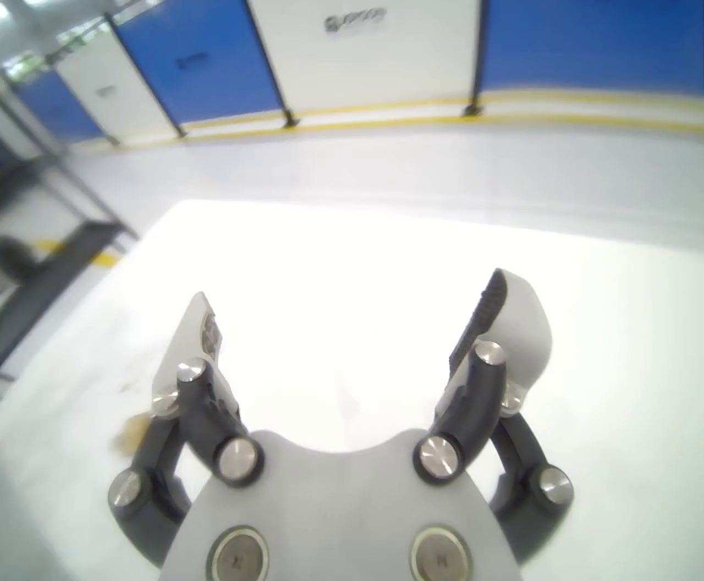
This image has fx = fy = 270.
What is the distance between the camera and the spot at (185, 116), in meters? Reply in plain English.
2.53 meters, roughly.
From where this photo was taken, how far away is the spot at (548, 550), in meters? Reply in plain English.
Maybe 0.19 meters.
Can you tell how far the spot at (435, 387) is from the camera, in meters? Reply in plain English.
That's 0.28 meters.
